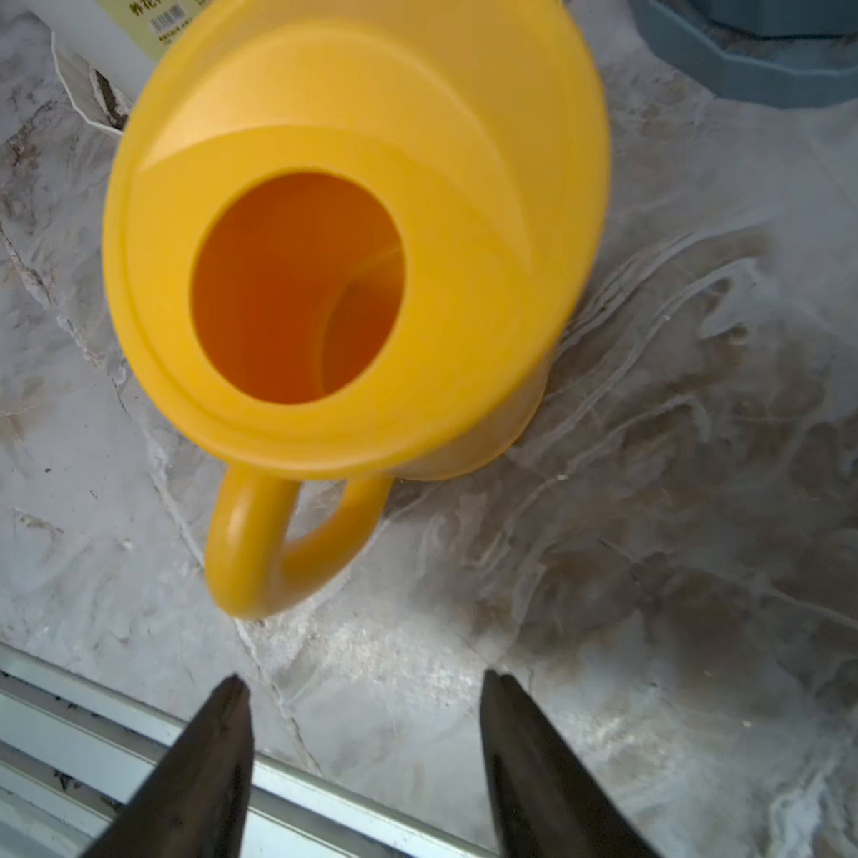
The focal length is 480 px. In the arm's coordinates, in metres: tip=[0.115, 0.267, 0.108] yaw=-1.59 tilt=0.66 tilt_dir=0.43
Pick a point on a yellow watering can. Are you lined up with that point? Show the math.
Yellow watering can: pixel (359, 186)
Going straight down, the gripper lands at: (453, 598)
Offset right in the picture ≈ 0.004 m
Offset up in the picture ≈ 0.087 m
Picture right, in the arm's axes = (cos(yaw), sin(yaw)) = (cos(-1.59), sin(-1.59)) = (-0.019, -1.000)
Picture up, in the arm's axes = (-sin(yaw), cos(yaw)) = (1.000, -0.019)
Move = offset right · picture right + offset up · picture up = 0.004 · (-0.019, -1.000) + 0.087 · (1.000, -0.019) = (0.087, -0.006) m
New position = tip + move = (0.115, 0.267) + (0.087, -0.006) = (0.202, 0.261) m
Length of the move = √(0.087² + (-0.006)²) = 0.087 m
Lined up (within 0.02 m)? 0.087 ≥ 0.02, so no
